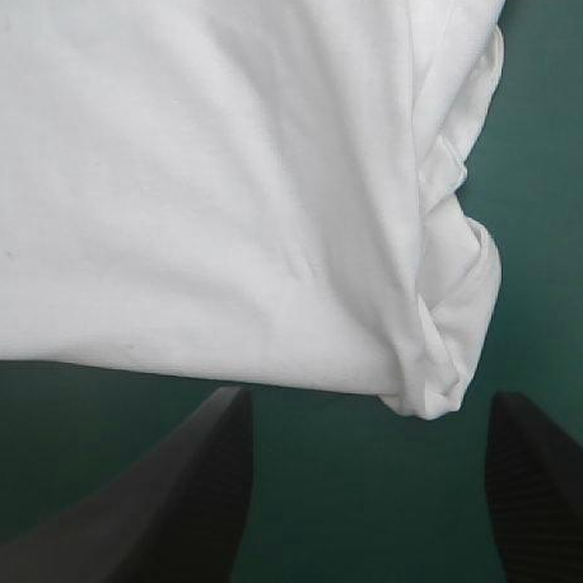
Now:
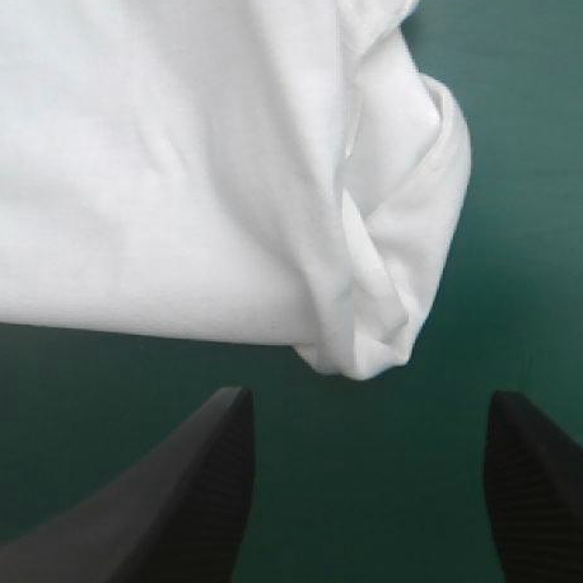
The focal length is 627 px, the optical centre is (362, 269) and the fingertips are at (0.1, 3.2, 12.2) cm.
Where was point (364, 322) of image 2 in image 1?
[430, 380]
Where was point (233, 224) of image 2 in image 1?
[346, 313]
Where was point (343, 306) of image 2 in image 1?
[418, 367]
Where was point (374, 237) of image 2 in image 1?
[437, 323]
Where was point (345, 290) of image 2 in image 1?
[419, 357]
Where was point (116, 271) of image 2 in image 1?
[267, 343]
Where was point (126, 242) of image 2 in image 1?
[274, 324]
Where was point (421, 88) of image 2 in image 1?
[468, 227]
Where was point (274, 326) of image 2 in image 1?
[371, 381]
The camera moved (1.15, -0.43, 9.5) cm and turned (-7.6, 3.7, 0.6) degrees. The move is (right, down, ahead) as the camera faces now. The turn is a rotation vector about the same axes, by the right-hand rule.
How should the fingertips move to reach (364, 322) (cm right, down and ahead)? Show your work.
Same point in image 1: (430, 380)
Lens distortion: small
With the camera's turn undone = (430, 380) rotated by (7.6, -3.7, -0.6) degrees = (389, 295)
Disparity in y = 295 - 322 = -27 px
Pixels from centre = 295 - 269 = 26 px
Depth = (focal length · move down - pixels from centre · move ahead) / disparity = (627 · (-0.43) - 26 · 9.5) / (-27) = (-269.61 - 247) / (-27) = -516.61 / (-27) = 19.1 cm
Right of the camera = (x - centre x) · depth / focal length = (364 - 362) · 19.1 / 627 = 0.1 cm
Down from the camera = (y - centre y) · depth / focal length = (322 - 269) · 19.1 / 627 = 1.6 cm
From the fingertips = (right, down, depth) - fingertips = (0.1, 1.6, 19.1) - (0.1, 3.2, 12.2) = (0.0, -1.6, 6.9) cm
Would closing now pinch that exact spot? no
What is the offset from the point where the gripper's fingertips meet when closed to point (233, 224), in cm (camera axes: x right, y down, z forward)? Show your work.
Same point in image 1: (346, 313)
Lens distortion: small
With the camera's turn undone = (346, 313) rotated by (7.6, -3.7, -0.6) degrees = (305, 230)
Disparity in x = 305 - 233 = 72 px
Pixels from centre = 305 - 362 = -57 px
Depth = (focal length · move right - pixels from centre · move ahead) / disparity = (627 · 1.15 - (-57) · 9.5) / 72 = (721.05 - (-541.5)) / 72 = 1262.55 / 72 = 17.5 cm
Right of the camera = (x - centre x) · depth / focal length = (233 - 362) · 17.5 / 627 = -3.6 cm
Down from the camera = (y - centre y) · depth / focal length = (224 - 269) · 17.5 / 627 = -1.3 cm
From the fingertips = (right, down, depth) - fingertips = (-3.6, -1.3, 17.5) - (0.1, 3.2, 12.2) = (-3.7, -4.5, 5.3) cm
Would closing now pinch that exact spot? no
